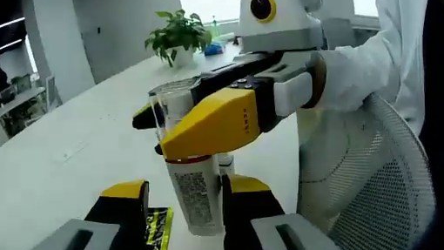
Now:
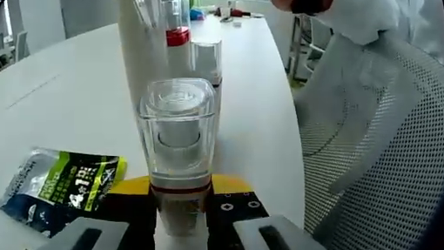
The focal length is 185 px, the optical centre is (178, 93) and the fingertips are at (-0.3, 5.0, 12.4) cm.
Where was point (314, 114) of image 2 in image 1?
[315, 153]
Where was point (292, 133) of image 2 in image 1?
[293, 172]
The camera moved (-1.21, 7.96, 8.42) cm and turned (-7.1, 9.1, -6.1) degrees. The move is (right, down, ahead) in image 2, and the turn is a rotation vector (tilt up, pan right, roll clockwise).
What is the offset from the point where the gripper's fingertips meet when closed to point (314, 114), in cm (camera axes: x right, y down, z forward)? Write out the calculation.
Same point in image 1: (315, 153)
Lens distortion: too large to triangulate
Depth by eye ≈ 23.1 cm
Right of the camera ≈ 21.4 cm
Down from the camera ≈ 3.3 cm
From the fingertips = (right, down, depth) - fingertips = (21.4, 3.3, 23.1) - (-0.3, 5.0, 12.4) = (21.7, -1.7, 10.7) cm
Between the fingers? no
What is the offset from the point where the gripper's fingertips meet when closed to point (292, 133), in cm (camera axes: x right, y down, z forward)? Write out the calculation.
Same point in image 1: (293, 172)
Lens distortion: too large to triangulate
Depth by eye ≈ 21.3 cm
Right of the camera ≈ 15.6 cm
Down from the camera ≈ 5.5 cm
From the fingertips = (right, down, depth) - fingertips = (15.6, 5.5, 21.3) - (-0.3, 5.0, 12.4) = (15.9, 0.5, 8.9) cm
Between the fingers? no
